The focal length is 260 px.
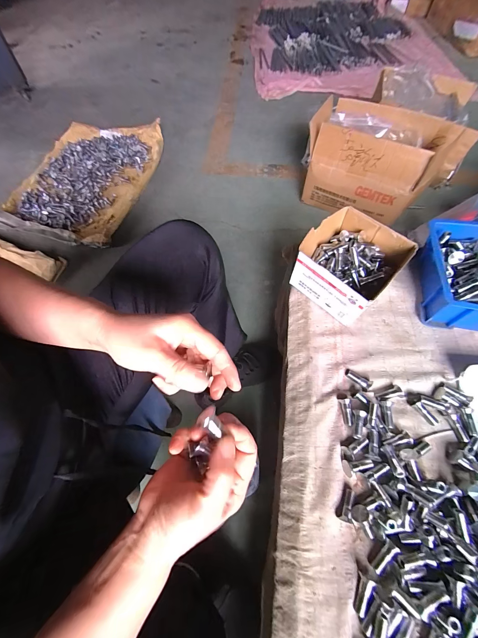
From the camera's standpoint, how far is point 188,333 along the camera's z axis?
0.757 feet

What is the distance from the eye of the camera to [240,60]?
1.796 m

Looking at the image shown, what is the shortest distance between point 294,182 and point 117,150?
2.743 feet

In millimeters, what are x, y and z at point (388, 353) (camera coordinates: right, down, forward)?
(235, 55, 408)

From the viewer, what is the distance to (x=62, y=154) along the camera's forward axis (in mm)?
1187

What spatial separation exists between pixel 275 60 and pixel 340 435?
7.901ft

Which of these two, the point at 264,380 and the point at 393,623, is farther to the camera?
the point at 264,380

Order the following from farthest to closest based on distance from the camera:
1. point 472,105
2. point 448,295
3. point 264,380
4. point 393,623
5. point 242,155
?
point 472,105 > point 242,155 > point 264,380 > point 448,295 > point 393,623

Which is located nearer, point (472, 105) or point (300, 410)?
point (300, 410)

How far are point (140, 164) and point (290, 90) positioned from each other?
107.9 cm

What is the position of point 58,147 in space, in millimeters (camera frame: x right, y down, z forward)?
(-841, -799, 1211)

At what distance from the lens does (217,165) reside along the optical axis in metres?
1.174

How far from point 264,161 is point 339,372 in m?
1.192

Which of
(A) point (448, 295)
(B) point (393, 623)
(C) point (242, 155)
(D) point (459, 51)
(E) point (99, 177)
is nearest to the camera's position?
(B) point (393, 623)

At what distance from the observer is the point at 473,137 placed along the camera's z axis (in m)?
0.858

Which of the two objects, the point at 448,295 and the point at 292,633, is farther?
the point at 448,295

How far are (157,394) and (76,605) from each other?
34.5 centimetres

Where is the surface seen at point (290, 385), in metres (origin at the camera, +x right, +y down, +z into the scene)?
(0.080, 0.103, 0.401)

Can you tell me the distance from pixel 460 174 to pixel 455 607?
1539 millimetres

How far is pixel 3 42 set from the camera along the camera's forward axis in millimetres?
1305

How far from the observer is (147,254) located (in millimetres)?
385

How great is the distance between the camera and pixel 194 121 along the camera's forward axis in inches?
54.38

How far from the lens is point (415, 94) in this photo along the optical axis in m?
0.919
